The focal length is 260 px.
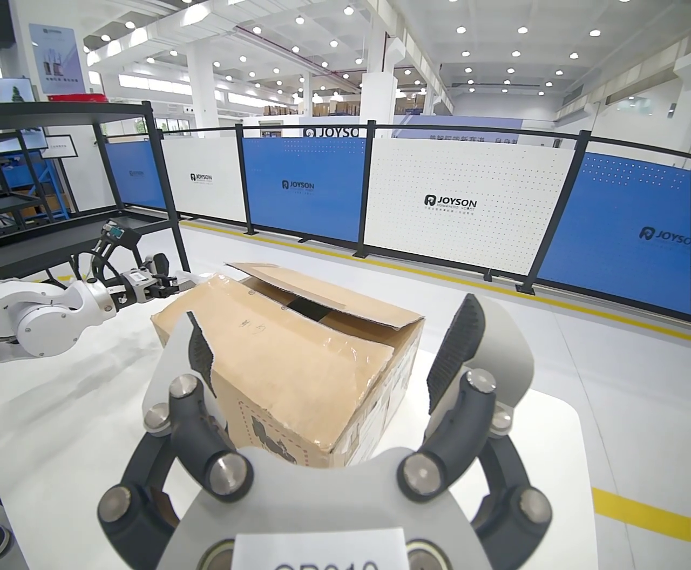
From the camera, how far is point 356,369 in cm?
26.0

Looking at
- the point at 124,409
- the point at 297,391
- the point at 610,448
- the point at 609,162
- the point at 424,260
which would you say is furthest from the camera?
the point at 424,260

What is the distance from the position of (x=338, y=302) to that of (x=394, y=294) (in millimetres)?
1739

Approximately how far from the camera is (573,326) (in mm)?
1736

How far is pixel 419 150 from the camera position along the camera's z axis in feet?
6.933

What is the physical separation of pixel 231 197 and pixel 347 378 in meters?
3.313

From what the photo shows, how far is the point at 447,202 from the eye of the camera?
219.0cm

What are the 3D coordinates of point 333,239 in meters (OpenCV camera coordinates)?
(-0.033, -0.451, 2.769)

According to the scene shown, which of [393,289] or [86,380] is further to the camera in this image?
[393,289]

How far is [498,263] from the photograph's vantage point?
2.194 metres

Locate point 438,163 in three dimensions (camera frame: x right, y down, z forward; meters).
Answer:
(0.838, -0.977, 2.100)

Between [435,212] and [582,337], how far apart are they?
4.540 feet

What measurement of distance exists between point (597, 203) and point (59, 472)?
277.0cm

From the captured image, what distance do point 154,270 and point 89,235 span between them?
34.8cm

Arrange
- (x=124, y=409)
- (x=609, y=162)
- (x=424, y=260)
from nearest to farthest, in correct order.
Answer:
(x=124, y=409)
(x=609, y=162)
(x=424, y=260)

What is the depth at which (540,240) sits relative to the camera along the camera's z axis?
6.527ft

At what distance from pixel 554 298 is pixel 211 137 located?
12.483 feet

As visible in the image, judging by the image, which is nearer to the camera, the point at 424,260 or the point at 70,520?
the point at 70,520

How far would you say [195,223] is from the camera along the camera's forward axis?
11.289 ft

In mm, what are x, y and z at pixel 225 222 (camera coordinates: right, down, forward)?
(-1459, -794, 3457)

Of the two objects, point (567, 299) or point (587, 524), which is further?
point (567, 299)

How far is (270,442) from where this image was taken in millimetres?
261

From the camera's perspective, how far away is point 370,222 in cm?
254.6
